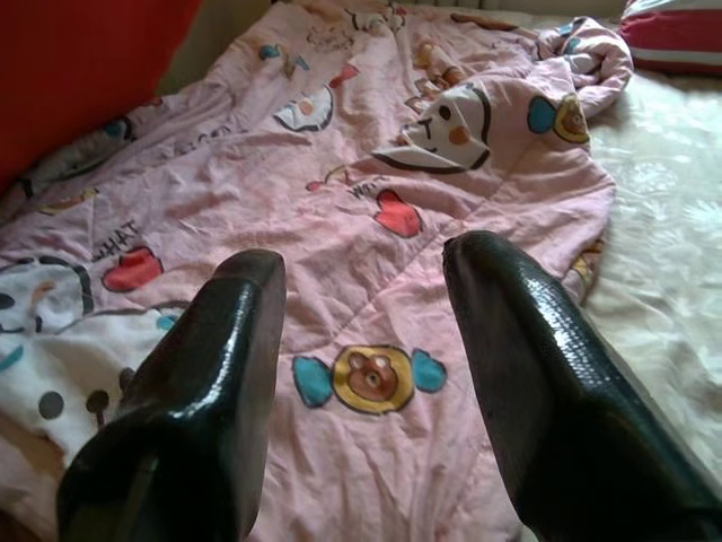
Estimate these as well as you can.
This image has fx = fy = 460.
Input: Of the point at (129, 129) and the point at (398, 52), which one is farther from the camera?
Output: point at (398, 52)
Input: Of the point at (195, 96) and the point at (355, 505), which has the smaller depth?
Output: point at (355, 505)
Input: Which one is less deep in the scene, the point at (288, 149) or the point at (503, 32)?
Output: point at (288, 149)
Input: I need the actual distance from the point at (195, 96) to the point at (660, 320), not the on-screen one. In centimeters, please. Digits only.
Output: 75.2
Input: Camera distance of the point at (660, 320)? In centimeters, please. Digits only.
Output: 45.3
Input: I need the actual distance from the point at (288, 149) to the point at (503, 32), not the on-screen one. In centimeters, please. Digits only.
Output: 71.3
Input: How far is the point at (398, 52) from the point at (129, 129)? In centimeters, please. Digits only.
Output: 55.2
